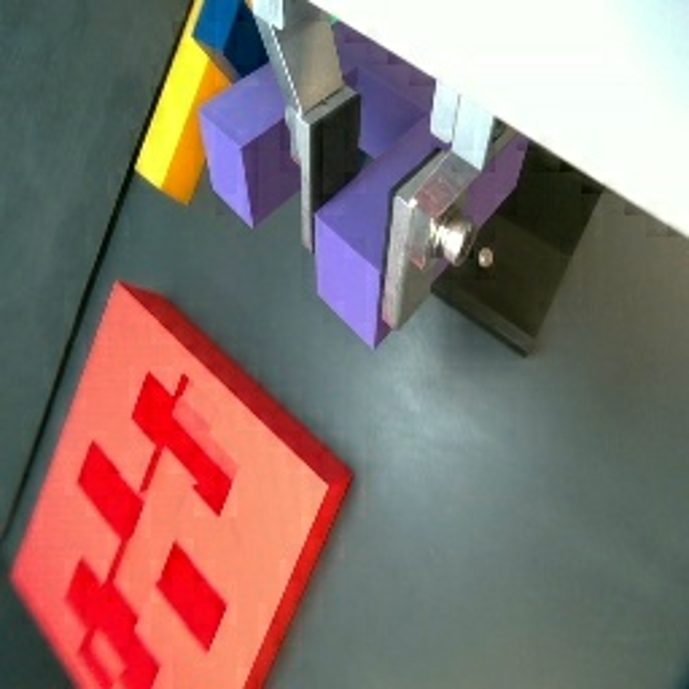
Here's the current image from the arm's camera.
In camera coordinates, pixel (20, 361) has a depth of 43.2 centimeters.
Between pixel (652, 563) and pixel (456, 187), the nearer to the camera turns out to be pixel (456, 187).
Given pixel (429, 246) and pixel (119, 79), the farther one from the lens is pixel (119, 79).
Pixel (461, 197) has a depth from the camera of 11.9 centimeters.
Measured in 3D, the distance from pixel (456, 187) to pixel (429, 246) is 1.4 centimeters.
The estimated depth of pixel (426, 222) from the camera is 11.6 centimeters.
